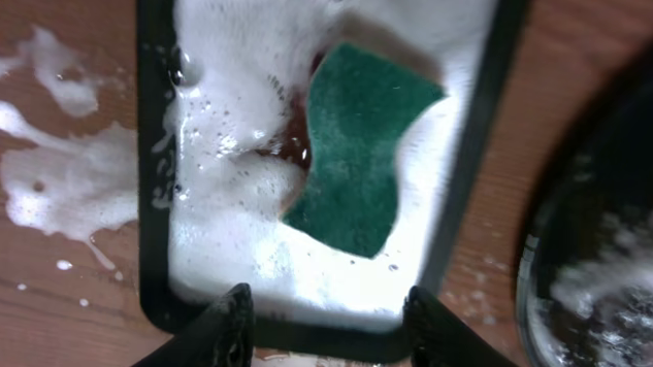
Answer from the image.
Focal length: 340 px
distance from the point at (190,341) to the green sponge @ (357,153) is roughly 14.6 centimetres
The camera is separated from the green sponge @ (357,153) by 19.3 centimetres.
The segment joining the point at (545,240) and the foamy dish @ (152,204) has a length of 26.8 centimetres.
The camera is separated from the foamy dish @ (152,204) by 21.5 centimetres.
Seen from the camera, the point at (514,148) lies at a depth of 22.1 centimetres.
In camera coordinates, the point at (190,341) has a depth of 6.2 centimetres.
